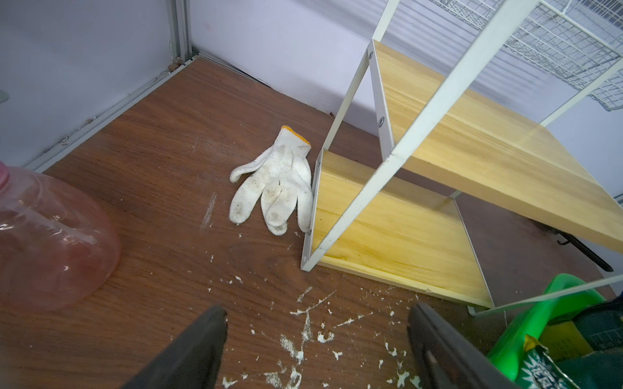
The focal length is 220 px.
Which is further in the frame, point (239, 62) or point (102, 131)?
point (239, 62)

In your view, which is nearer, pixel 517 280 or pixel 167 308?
pixel 167 308

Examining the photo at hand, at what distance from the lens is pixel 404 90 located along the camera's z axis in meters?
0.20

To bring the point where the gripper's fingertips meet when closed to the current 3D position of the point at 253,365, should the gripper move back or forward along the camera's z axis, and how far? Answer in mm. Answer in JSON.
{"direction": "forward", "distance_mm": 121}

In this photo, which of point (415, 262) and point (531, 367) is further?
point (415, 262)

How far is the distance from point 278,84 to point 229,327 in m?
0.49

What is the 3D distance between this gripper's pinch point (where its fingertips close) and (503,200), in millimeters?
160

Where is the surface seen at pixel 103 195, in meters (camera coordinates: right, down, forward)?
(-0.247, 0.003, 0.256)

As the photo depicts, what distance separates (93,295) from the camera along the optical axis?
20.4 cm

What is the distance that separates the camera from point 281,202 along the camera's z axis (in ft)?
1.06

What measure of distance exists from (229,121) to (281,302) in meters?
0.31

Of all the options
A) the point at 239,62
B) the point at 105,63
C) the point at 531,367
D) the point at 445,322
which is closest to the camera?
the point at 445,322

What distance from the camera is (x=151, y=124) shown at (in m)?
0.34

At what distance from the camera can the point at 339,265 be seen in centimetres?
27.3

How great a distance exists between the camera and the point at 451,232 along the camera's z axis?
1.257 feet

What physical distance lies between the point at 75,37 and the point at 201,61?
0.693ft

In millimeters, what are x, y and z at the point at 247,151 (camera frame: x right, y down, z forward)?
(-114, -65, 373)

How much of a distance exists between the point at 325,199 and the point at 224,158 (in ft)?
0.57

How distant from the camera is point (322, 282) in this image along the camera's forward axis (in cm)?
28.9

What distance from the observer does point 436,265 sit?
0.33m

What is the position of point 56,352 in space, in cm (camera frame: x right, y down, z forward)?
(-21.0, 12.2, 17.8)

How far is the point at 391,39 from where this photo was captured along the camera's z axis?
45.4cm

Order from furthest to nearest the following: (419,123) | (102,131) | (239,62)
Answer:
(239,62)
(102,131)
(419,123)

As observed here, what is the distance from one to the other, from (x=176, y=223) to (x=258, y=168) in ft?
0.42

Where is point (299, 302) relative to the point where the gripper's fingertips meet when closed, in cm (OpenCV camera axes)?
(-1.9, 7.5, 17.0)

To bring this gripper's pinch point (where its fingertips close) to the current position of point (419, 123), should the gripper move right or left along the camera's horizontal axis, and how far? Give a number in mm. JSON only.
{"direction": "right", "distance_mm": 58}

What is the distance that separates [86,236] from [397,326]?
36.7 centimetres
